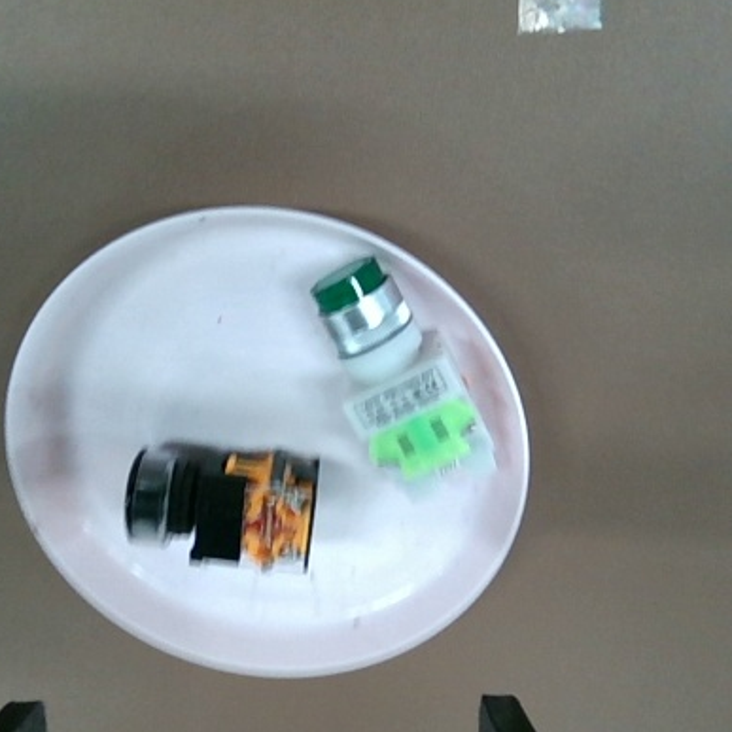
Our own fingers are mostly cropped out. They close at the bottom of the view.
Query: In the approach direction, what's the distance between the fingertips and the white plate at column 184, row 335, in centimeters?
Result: The white plate at column 184, row 335 is 10.3 centimeters ahead.
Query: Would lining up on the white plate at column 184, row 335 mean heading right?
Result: no
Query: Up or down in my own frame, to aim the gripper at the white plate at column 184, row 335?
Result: Move up.
